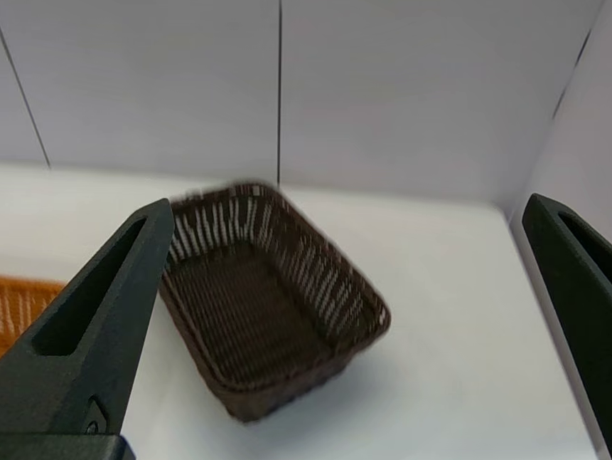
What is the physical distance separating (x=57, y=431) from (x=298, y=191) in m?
0.667

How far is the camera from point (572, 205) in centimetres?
54.9

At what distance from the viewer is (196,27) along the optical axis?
0.584 meters

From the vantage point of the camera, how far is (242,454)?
16.45 inches

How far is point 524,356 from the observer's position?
50.9 cm

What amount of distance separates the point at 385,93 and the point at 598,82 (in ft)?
0.811

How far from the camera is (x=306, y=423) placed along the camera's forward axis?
0.443 m

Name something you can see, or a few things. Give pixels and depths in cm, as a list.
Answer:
- dark basket (269,306): 53.9 cm

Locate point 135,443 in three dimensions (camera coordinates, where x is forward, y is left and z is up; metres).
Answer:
(0.422, 0.158, -0.198)

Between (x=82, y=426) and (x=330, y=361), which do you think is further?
(x=330, y=361)

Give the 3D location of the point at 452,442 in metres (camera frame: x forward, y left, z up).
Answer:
(0.433, -0.139, -0.202)

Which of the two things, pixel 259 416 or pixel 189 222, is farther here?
pixel 189 222

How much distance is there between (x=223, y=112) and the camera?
660 mm

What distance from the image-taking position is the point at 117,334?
87 millimetres

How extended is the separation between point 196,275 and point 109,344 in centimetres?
50.0

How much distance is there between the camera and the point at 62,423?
0.068 meters

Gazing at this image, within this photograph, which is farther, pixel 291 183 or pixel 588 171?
pixel 291 183

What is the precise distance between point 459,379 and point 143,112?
55.4 cm
